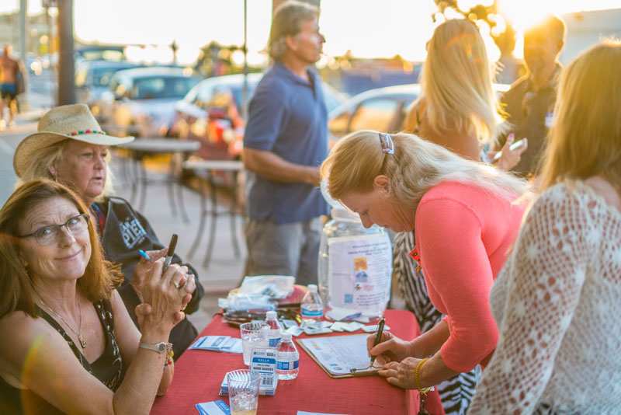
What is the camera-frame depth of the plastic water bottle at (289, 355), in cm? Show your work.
Edge pixels: (287, 331), (287, 380)
True size across the view ≈ 15.4 cm
Size in pixels = 380 - 331 = 49 px
Focal length ≈ 710 px
Depth = focal length · true size / size in pixels = 710 · 15.4 / 49 = 223.1 cm
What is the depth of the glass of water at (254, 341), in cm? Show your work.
Edge pixels: (244, 323), (249, 365)
True size across the view ≈ 14.4 cm
Size in pixels = √((249 - 244)² + (365 - 323)²) = 42 px
Depth = focal length · true size / size in pixels = 710 · 14.4 / 42 = 243.4 cm
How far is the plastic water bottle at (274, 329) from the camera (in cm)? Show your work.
Edge pixels: (271, 310), (276, 348)
True size across the view ≈ 13.5 cm
Size in pixels = √((276 - 271)² + (348 - 310)²) = 38 px
Depth = focal length · true size / size in pixels = 710 · 13.5 / 38 = 252.2 cm
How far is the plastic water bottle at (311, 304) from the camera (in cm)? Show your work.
Edge pixels: (310, 284), (310, 319)
True size across the view ≈ 14.5 cm
Size in pixels = 319 - 284 = 35 px
Depth = focal length · true size / size in pixels = 710 · 14.5 / 35 = 294.1 cm
